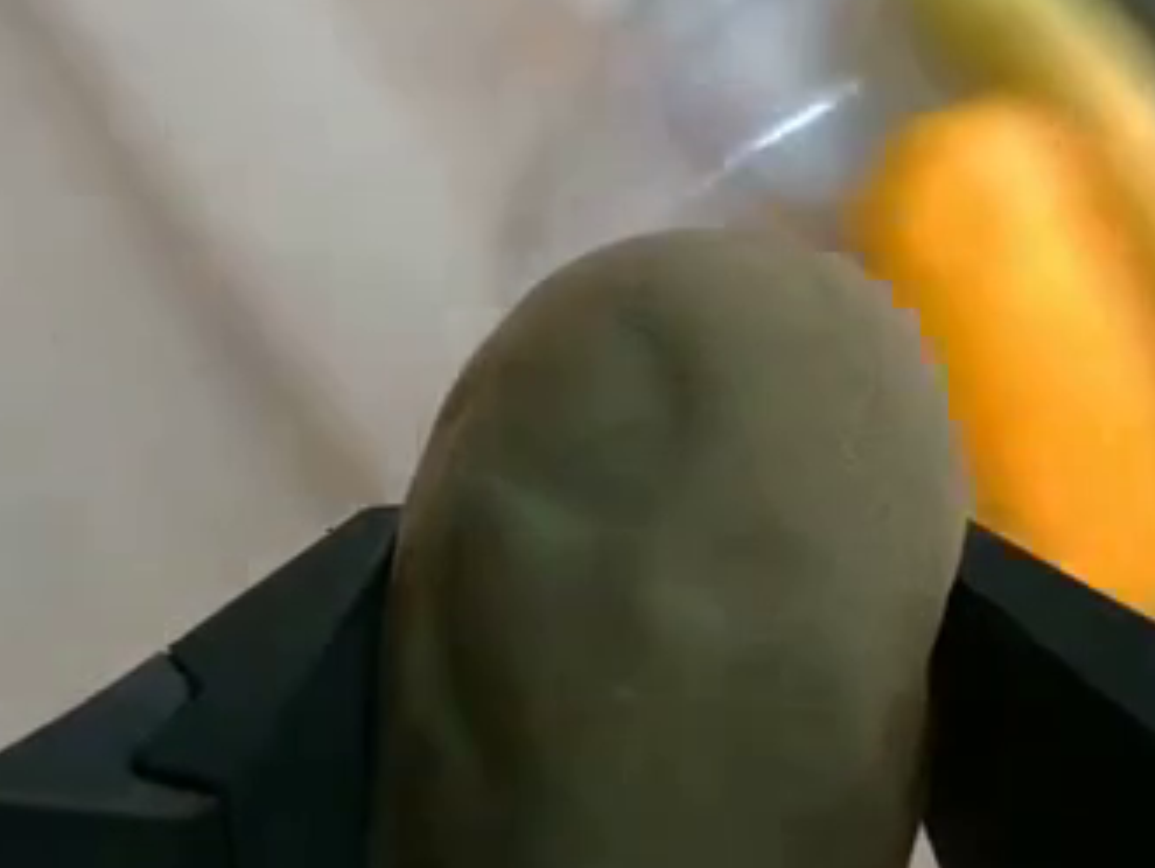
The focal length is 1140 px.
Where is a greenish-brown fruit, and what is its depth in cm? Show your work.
Position in the image: (684, 512)
Endpoints: (391, 608), (928, 646)
Size in the image = sqrt((928 - 391)^2 + (646 - 608)^2) = 538 px
Actual size: about 4.0 cm
Distance from the camera = focal length * actual size / size in the image = 1140 * 4.0 / 538 = 8.5 cm
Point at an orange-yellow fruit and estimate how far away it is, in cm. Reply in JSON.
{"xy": [995, 243], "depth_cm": 21.8}
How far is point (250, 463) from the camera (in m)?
0.22
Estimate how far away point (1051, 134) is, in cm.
23.2
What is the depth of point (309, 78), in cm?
23.3
